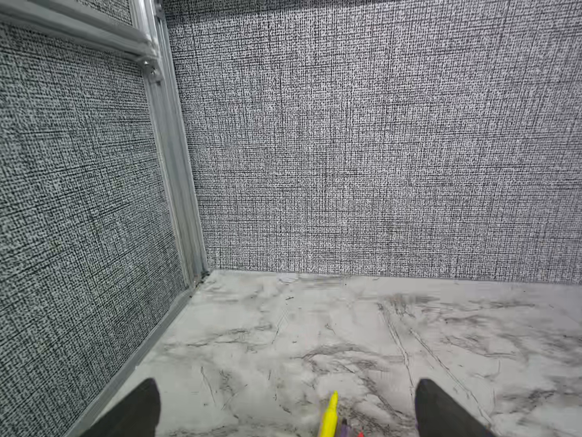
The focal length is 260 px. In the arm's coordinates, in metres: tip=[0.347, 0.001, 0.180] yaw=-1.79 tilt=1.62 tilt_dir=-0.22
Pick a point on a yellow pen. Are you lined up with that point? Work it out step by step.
Yellow pen: at (326, 435)
Spot straight below the gripper: below the image
Error right in the image ≈ 0.031 m
Error up in the image ≈ 0.091 m
Image right, in the arm's axes = (cos(yaw), sin(yaw)) = (cos(-1.79), sin(-1.79)) = (-0.217, -0.976)
Image up, in the arm's axes = (-sin(yaw), cos(yaw)) = (0.976, -0.217)
Move = error right * image right + error up * image up = 0.031 * (-0.217, -0.976) + 0.091 * (0.976, -0.217) = (0.082, -0.050) m
Target = tip + move = (0.347, 0.001) + (0.082, -0.050) = (0.429, -0.049) m
Distance to move = sqrt(0.082^2 + (-0.050)^2) = 0.096 m
Lined up (within 0.02 m)? 0.096 >= 0.02, so no
